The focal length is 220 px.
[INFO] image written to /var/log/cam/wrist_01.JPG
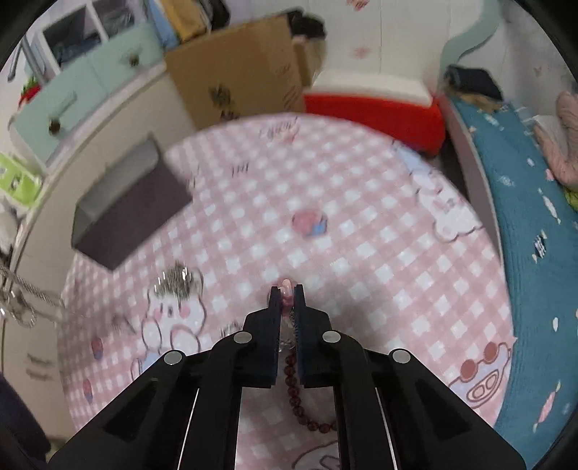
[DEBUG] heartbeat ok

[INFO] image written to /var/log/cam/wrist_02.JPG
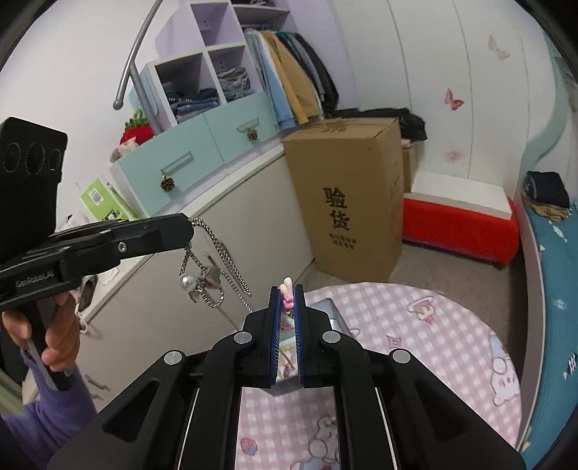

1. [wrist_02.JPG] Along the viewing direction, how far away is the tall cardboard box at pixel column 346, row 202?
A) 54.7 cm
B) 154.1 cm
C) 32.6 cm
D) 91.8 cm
D)
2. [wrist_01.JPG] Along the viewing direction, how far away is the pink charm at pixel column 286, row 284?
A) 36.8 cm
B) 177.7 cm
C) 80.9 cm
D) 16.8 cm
D)
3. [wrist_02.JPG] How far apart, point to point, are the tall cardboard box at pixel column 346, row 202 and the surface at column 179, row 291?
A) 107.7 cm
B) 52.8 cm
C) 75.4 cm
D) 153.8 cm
C)
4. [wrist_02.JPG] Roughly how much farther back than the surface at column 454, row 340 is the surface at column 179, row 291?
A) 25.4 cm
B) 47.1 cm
B)
